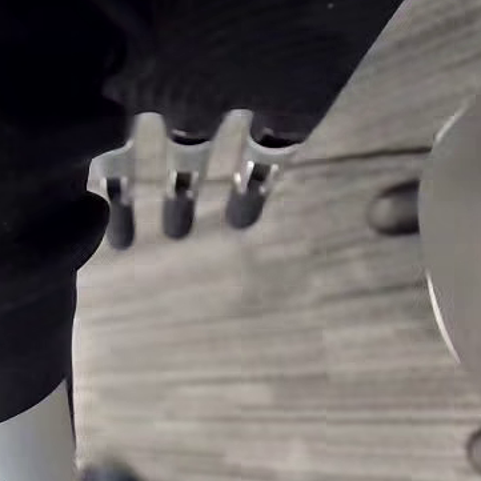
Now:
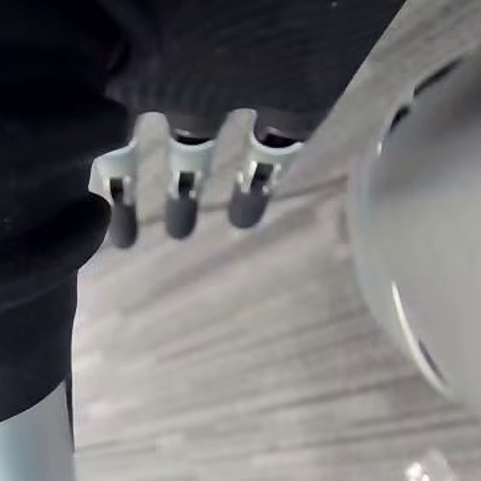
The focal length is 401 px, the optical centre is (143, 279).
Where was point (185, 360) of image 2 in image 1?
[112, 313]
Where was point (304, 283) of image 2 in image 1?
[225, 264]
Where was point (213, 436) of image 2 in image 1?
[126, 383]
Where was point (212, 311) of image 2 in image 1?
[142, 273]
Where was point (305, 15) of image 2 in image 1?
on the gripper
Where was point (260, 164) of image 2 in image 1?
on the gripper
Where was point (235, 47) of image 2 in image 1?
on the gripper
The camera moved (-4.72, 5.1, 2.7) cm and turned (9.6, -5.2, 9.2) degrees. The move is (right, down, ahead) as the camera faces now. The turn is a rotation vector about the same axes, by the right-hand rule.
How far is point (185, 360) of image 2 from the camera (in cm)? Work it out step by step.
Match in image 1: (112, 313)
Lens distortion: small
Without the rotation = (112, 313) rotated by (-9.6, 5.2, -9.2) degrees = (159, 384)
Disparity in x = 159 − 185 = -26 px
Pixels from centre = 159 − 143 = 16 px
Depth = (focal length × move right − pixels from centre × move ahead) ÷ disparity = (401 × (-4.72) − 16 × 2.7) ÷ (-26) = (-1892.72 − 43.2) ÷ (-26) = -1935.92 ÷ (-26) = 74.5 cm
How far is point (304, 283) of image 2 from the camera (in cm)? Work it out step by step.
Match in image 1: (225, 264)
Lens distortion: small
Without the rotation = (225, 264) rotated by (-9.6, 5.2, -9.2) degrees = (266, 315)
Disparity in x = 266 − 304 = -38 px
Pixels from centre = 266 − 143 = 123 px
Depth = (focal length × move right − pixels from centre × move ahead) ÷ disparity = (401 × (-4.72) − 123 × 2.7) ÷ (-38) = (-1892.72 − 332.1) ÷ (-38) = -2224.82 ÷ (-38) = 58.5 cm
